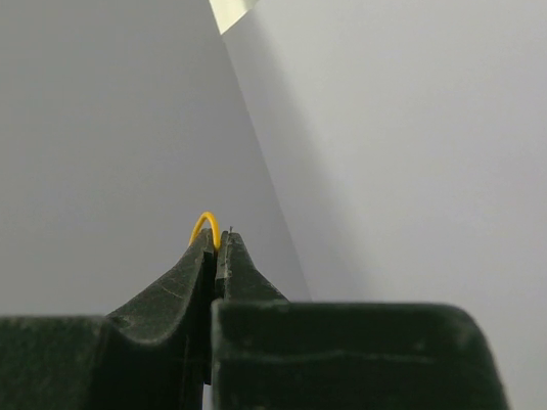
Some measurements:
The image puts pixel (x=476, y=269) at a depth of 0.498 m.
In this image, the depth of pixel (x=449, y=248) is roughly 0.522 m.
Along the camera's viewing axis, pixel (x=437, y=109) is 0.499 m out.
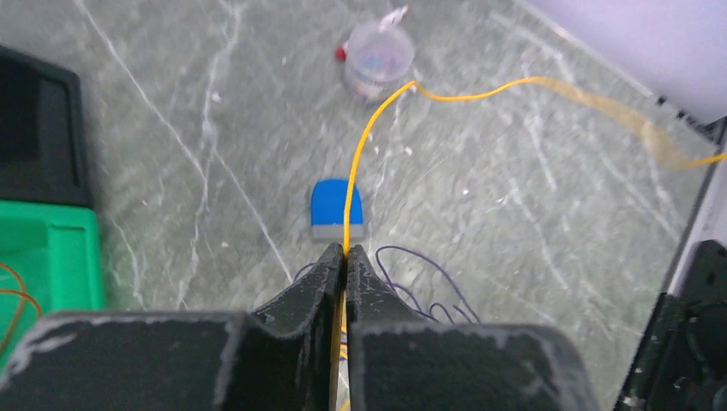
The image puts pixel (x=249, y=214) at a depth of 0.316 m.
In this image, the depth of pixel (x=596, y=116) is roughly 0.416 m.
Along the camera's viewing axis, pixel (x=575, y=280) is 0.348 m out.
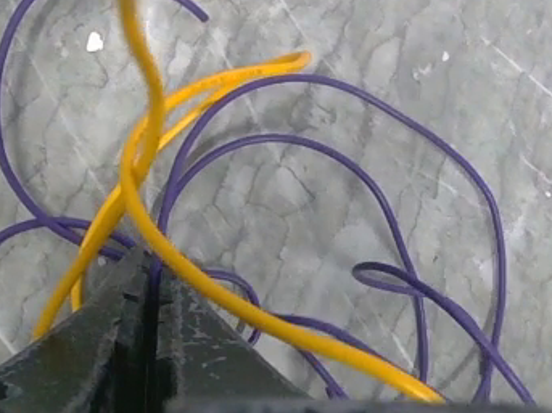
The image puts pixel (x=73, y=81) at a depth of 0.147 m.
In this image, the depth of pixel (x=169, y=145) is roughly 0.156 m.
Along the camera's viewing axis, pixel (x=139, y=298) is 0.113 m out.
